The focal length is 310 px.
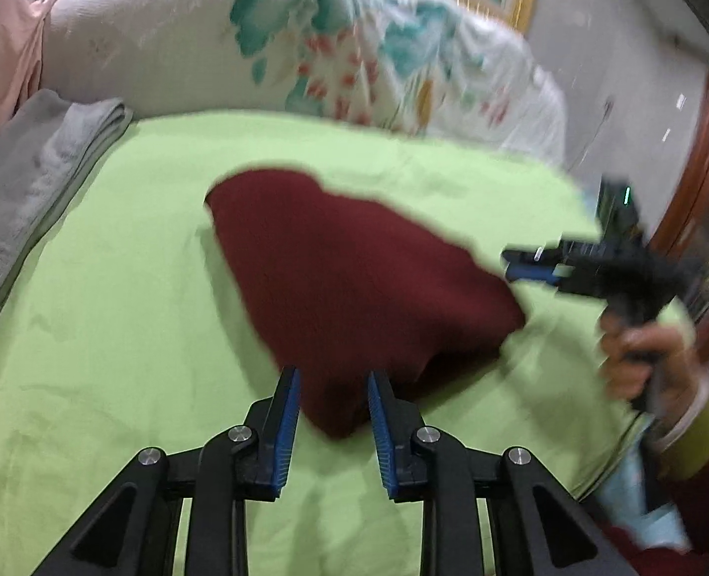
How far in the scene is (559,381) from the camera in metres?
0.281

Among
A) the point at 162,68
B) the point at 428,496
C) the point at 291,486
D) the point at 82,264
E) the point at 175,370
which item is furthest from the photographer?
the point at 162,68

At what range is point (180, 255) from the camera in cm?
27.1

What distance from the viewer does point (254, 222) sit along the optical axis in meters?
0.226

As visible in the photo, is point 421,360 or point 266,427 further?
point 421,360

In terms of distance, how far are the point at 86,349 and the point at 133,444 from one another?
0.305 ft

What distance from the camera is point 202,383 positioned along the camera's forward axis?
19.1 cm

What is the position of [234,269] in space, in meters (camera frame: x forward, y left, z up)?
(0.216, 0.089, 0.014)

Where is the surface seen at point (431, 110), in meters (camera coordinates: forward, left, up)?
(0.640, -0.192, 0.429)

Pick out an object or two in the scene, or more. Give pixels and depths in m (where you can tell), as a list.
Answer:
- floral white quilt (290, 57): 0.457 m
- wooden door (703, 162)
- folded grey cloth (17, 202)
- folded dark red knit garment (355, 286): 0.182 m
- light green bedsheet (91, 361): 0.167 m

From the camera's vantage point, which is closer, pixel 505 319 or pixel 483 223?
pixel 505 319

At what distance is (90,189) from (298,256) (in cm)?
36.7

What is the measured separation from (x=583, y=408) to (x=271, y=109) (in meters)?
0.704

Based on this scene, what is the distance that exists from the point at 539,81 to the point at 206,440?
45.30 inches

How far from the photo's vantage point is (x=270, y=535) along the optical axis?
131mm

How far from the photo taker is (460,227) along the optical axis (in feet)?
1.539

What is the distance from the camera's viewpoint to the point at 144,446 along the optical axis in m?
0.143

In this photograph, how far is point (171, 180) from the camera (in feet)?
1.140
